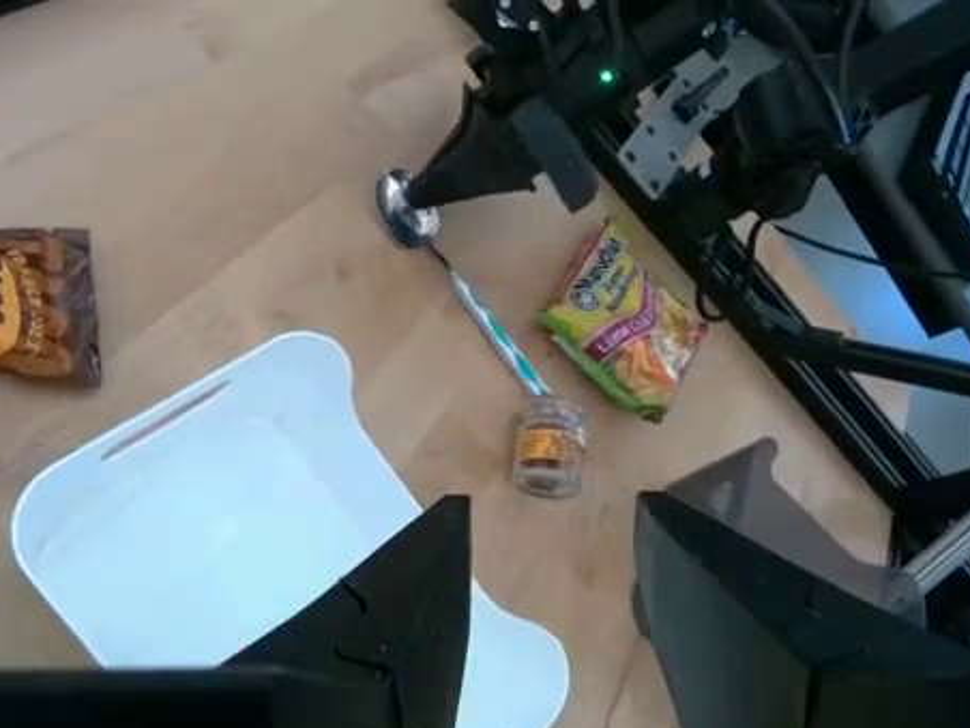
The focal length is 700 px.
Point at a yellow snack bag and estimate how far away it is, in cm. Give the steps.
Position in the image: (629, 331)
Edges: (572, 270), (679, 378)
Apparent size = √((679 - 572)² + (378 - 270)²) = 152 px
Physical size ≈ 10.5 cm
Distance = focal length · physical size / apparent size = 700 · 10.5 / 152 = 48.4 cm
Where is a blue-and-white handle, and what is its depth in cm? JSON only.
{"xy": [490, 325], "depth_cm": 44.8}
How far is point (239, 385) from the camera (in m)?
0.27
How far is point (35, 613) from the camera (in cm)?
27.0
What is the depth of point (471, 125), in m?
0.40
